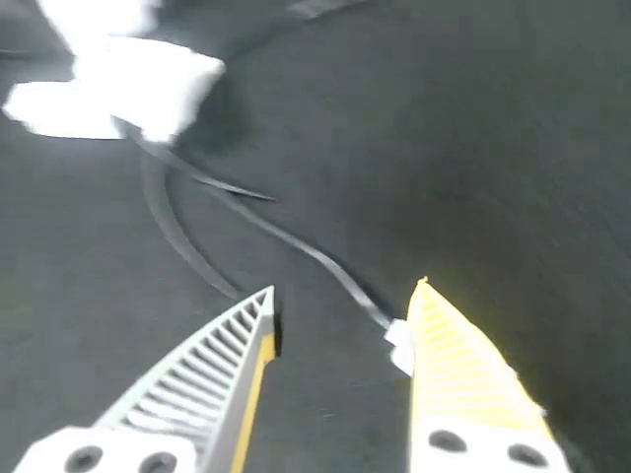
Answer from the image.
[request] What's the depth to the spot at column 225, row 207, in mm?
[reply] Approx. 266 mm.
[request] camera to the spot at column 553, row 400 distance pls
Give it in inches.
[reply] Approx. 8.7 in.
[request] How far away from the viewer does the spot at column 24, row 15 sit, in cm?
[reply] Approx. 31.6 cm.
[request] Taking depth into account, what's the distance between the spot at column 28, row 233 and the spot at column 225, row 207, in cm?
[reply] Approx. 12.4 cm.
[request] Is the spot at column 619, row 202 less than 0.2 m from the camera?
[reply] No.
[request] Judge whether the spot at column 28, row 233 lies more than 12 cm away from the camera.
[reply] Yes.
